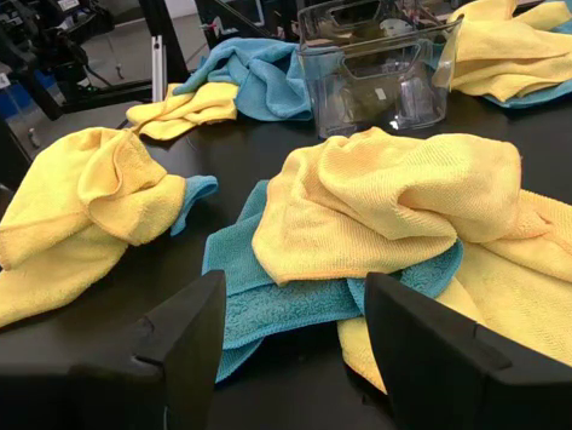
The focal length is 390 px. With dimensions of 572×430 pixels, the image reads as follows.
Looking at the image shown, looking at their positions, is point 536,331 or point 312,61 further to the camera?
point 312,61

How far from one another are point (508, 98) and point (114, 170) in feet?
1.39

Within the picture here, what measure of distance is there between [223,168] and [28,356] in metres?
0.27

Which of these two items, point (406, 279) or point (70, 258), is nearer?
point (406, 279)

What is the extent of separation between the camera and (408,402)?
0.273ft

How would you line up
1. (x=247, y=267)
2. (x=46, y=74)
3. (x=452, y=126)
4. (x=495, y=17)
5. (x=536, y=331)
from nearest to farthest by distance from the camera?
(x=536, y=331)
(x=247, y=267)
(x=452, y=126)
(x=495, y=17)
(x=46, y=74)

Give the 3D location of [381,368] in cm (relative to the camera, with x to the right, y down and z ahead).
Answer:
(2.3, 3.7, 9.6)

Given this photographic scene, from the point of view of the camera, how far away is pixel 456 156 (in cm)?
25.7

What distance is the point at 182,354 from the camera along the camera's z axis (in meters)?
0.06

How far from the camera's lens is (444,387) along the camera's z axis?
0.07 meters

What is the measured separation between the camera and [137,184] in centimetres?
36.3

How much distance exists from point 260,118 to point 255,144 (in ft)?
0.21

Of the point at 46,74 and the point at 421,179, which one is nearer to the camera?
the point at 421,179

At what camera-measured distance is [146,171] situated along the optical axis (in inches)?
14.84

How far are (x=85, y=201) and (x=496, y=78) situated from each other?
0.46 metres

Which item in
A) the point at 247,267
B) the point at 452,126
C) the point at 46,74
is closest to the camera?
the point at 247,267

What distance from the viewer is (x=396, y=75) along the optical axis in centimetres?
41.6

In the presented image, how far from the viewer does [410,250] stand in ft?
0.82

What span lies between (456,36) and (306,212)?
0.26m

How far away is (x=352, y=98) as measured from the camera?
435 mm

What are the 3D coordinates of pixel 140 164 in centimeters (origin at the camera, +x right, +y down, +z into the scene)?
(-14.1, -4.9, 37.2)

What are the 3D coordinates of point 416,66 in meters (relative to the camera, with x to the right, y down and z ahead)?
(0.133, -0.152, 0.409)

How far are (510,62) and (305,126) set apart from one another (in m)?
0.25
